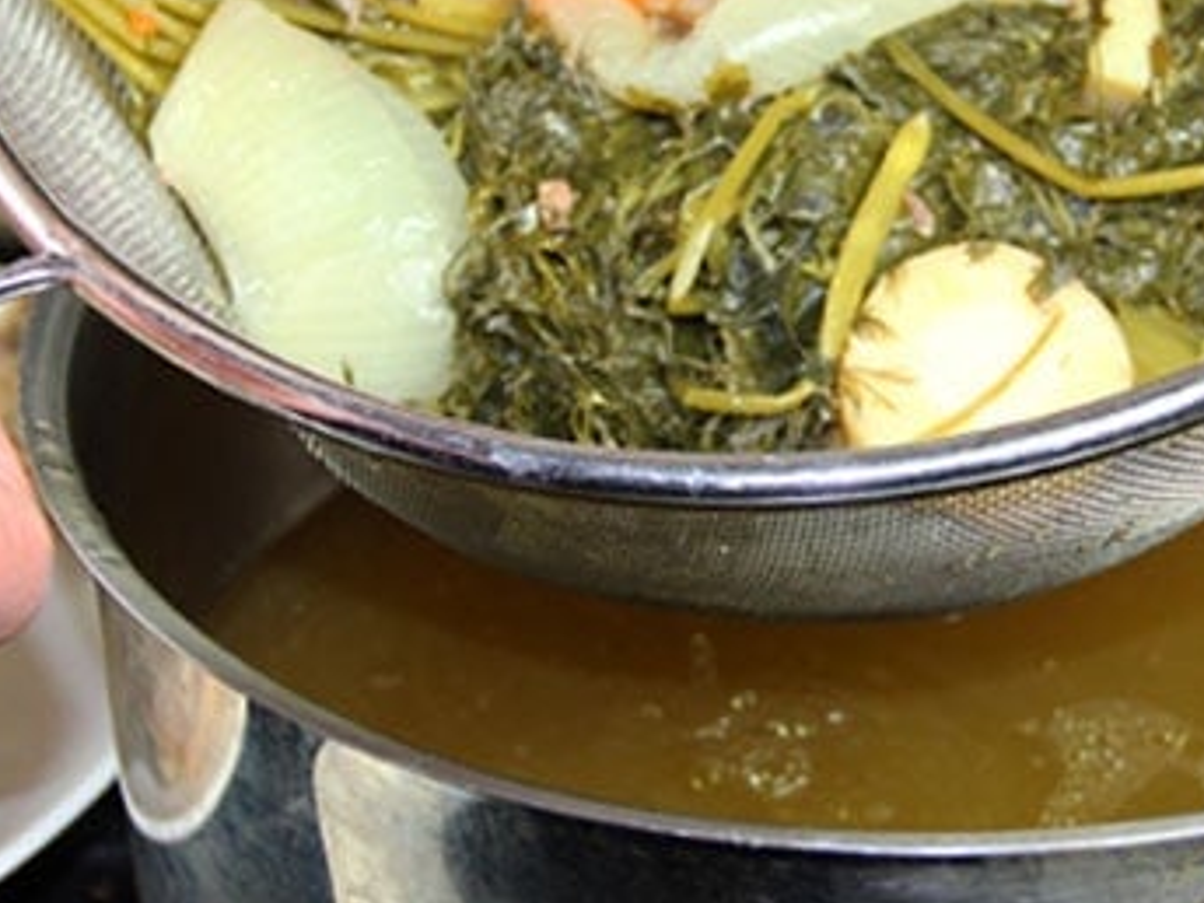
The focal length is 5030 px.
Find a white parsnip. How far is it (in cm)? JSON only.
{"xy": [974, 348], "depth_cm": 65.1}
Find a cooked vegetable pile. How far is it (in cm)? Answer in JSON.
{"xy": [757, 54], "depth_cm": 67.9}
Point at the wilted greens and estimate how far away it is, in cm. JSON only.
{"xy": [778, 183], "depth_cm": 67.0}
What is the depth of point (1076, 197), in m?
0.682
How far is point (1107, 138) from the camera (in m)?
0.687
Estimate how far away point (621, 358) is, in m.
0.669
